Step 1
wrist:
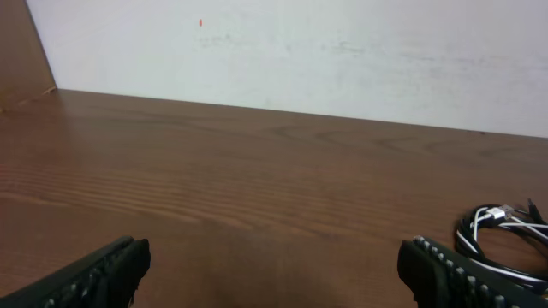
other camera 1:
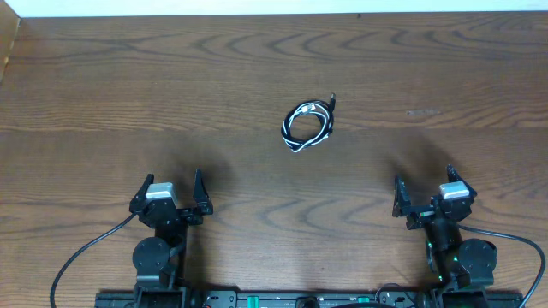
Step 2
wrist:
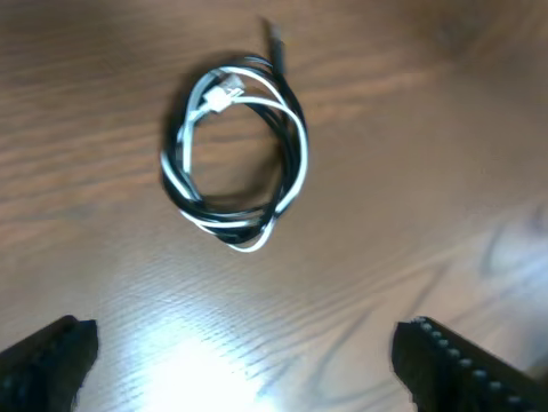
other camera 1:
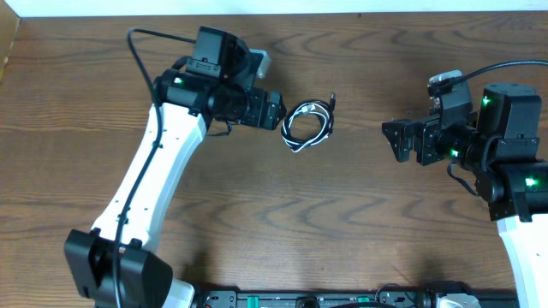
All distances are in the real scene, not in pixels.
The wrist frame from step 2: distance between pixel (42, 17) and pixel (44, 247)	6.5 inches
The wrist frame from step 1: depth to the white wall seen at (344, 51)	21.4 inches
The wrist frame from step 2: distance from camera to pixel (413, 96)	15.2 inches
